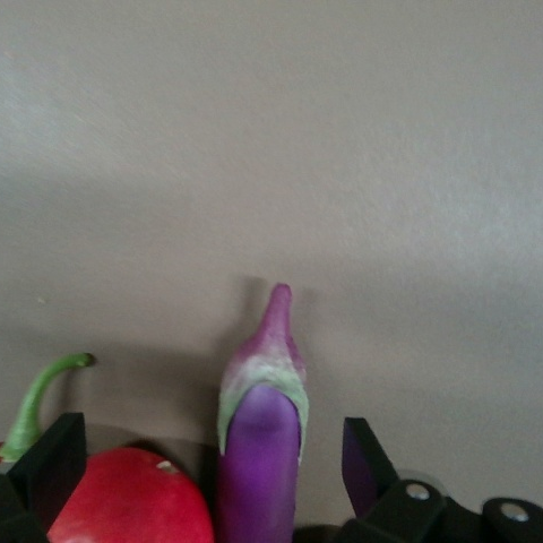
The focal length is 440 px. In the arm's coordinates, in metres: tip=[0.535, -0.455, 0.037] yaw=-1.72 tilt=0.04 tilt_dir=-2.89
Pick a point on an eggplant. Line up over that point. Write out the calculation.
Eggplant: pixel (260, 474)
Going straight down, the gripper lands at: (215, 429)
Error right in the picture ~ 0.017 m
Error up in the picture ~ -0.015 m
Picture right, in the arm's axes = (cos(yaw), sin(yaw)) = (cos(-1.72), sin(-1.72)) = (-0.149, -0.989)
Picture up, in the arm's axes = (-sin(yaw), cos(yaw)) = (0.989, -0.149)
Move = error right * picture right + error up * picture up = 0.017 * (-0.149, -0.989) + (-0.015) * (0.989, -0.149) = (-0.017, -0.015) m
Target = tip + move = (0.535, -0.455) + (-0.017, -0.015) = (0.518, -0.470) m
Length of the move = sqrt((-0.017)**2 + (-0.015)**2) = 0.023 m
Lined up before the move (within 0.02 m)? 0.023 >= 0.02, so no
